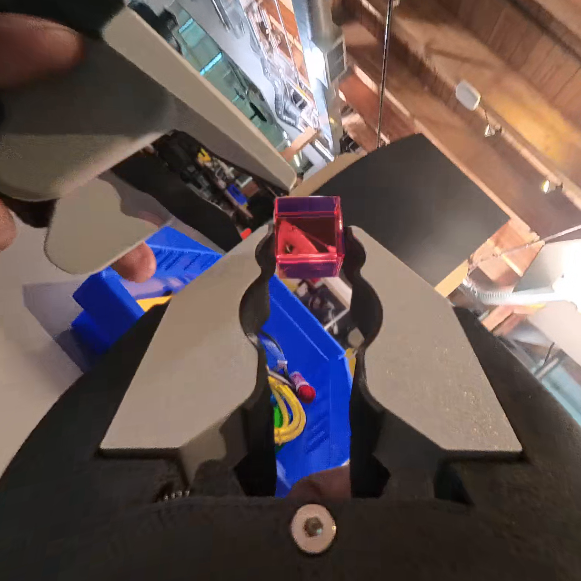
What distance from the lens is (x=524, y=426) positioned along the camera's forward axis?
67 mm

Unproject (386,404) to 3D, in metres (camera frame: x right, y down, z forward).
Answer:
(0.018, 0.020, 0.071)

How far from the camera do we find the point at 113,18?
0.325ft

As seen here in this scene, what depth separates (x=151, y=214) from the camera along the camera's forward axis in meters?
0.168

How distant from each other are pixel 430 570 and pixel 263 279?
0.074 meters

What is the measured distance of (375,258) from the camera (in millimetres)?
112

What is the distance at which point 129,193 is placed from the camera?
165mm

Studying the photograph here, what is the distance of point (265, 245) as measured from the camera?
12.1 cm

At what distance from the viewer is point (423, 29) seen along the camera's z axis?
10.924ft

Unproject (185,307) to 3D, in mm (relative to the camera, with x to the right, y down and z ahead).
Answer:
(-25, 3, 96)

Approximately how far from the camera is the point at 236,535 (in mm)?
53

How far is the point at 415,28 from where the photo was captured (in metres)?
3.346

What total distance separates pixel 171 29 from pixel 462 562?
1.626ft

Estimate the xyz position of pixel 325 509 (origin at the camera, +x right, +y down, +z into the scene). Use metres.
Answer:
(0.005, 0.030, 0.055)
